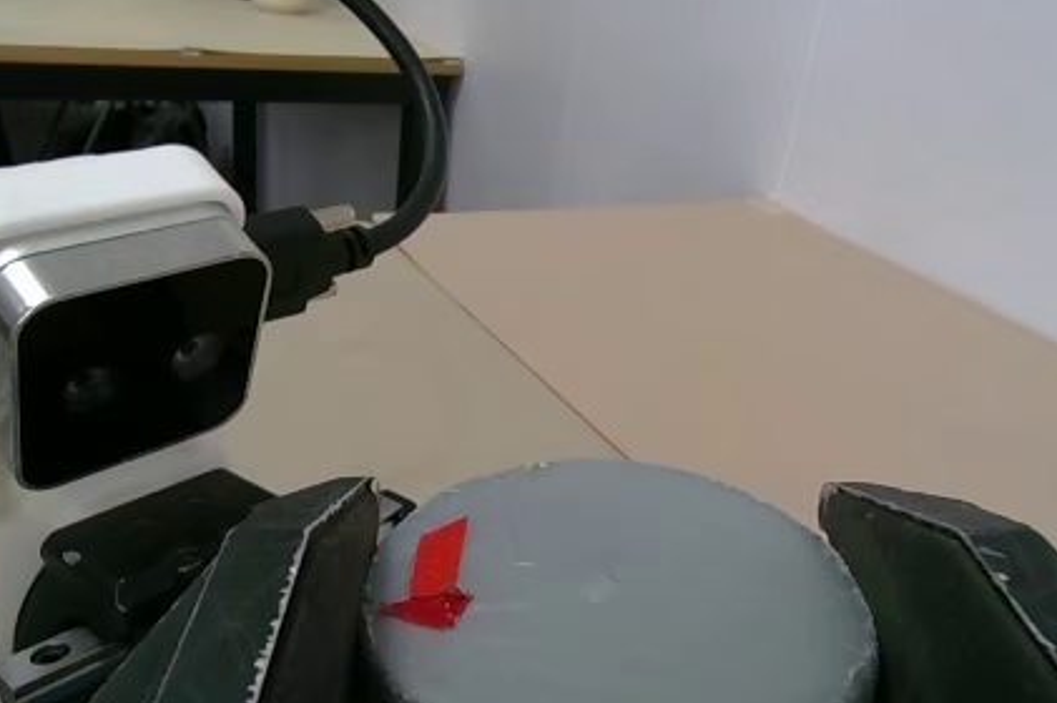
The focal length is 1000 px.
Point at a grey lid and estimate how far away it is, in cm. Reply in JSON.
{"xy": [649, 686], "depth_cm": 7.8}
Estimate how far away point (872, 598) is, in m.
0.091
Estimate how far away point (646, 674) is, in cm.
8.0
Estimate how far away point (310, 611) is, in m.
0.073
